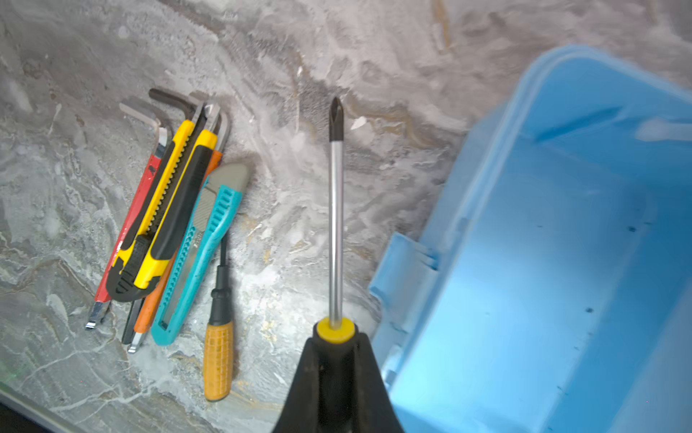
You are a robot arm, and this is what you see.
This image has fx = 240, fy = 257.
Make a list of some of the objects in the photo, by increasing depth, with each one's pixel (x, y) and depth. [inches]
- yellow utility knife: [142, 258]; 7.2 in
- teal utility knife: [218, 200]; 7.3 in
- wooden handle screwdriver: [218, 361]; 7.4 in

